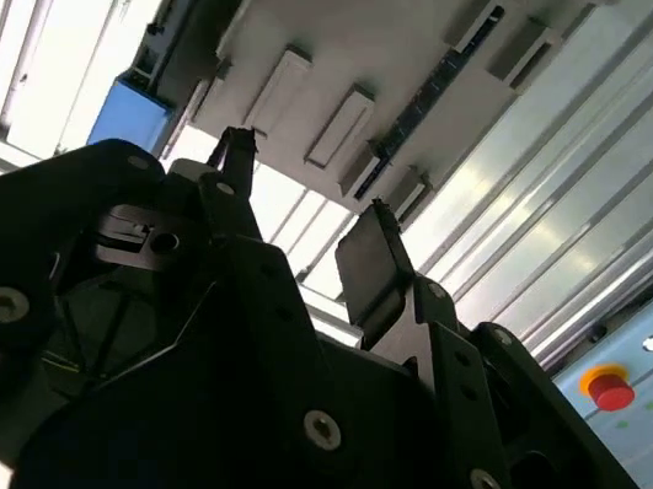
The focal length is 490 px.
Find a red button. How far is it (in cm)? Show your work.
Pixel: (613, 395)
Opposite edges: (597, 405), (624, 379)
Apparent size = √((624 - 597)² + (405 - 379)²) = 37 px
Physical size ≈ 2.9 cm
Distance = focal length × physical size / apparent size = 490 × 2.9 / 37 = 38.4 cm
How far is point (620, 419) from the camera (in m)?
0.422
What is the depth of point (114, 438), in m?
0.060
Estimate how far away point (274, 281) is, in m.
0.085
